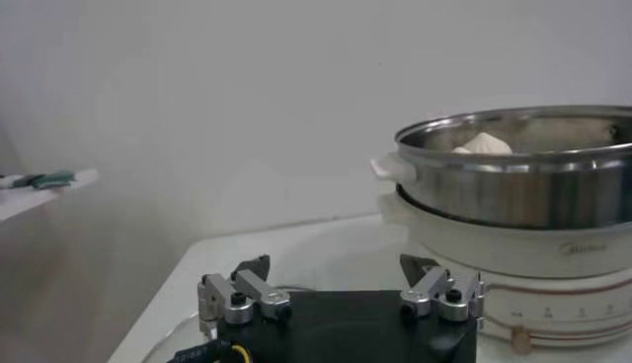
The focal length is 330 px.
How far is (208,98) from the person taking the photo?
661 millimetres

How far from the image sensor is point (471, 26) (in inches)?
25.04

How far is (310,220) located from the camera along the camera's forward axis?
2.469 feet

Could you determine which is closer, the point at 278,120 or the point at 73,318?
the point at 278,120

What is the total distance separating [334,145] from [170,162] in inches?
14.00

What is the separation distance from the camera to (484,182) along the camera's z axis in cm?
30.6

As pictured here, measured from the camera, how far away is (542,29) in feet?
2.111

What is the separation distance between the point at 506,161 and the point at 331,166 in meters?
0.450

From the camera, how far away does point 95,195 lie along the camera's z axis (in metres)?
0.711

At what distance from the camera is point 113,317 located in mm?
809

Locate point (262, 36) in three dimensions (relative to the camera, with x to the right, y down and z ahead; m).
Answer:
(-0.111, -0.289, 0.628)

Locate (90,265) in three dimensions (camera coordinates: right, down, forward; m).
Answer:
(-0.544, 0.193, 0.763)

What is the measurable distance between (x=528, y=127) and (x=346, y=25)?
0.374 metres

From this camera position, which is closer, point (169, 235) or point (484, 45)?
point (484, 45)

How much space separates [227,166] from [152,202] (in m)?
0.192

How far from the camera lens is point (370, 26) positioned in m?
0.630

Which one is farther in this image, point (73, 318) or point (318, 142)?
point (73, 318)

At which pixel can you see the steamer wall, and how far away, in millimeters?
(533, 188), 287 millimeters
